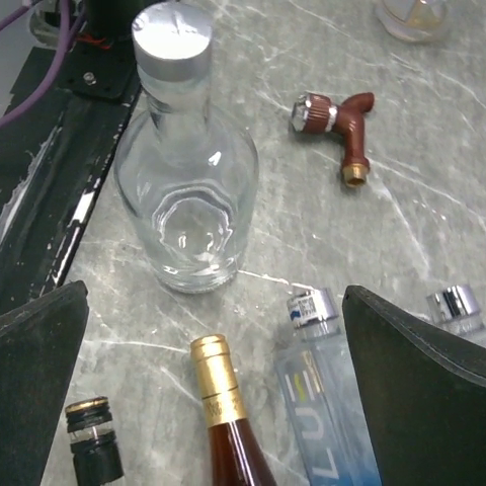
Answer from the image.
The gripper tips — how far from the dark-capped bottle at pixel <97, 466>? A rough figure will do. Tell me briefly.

Something like 19cm.

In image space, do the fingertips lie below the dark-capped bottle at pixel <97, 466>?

No.

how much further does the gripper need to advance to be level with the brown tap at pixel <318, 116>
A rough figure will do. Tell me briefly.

About 28cm, forward only.

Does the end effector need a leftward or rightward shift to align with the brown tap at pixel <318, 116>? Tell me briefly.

It's right for the brown tap at pixel <318, 116>.

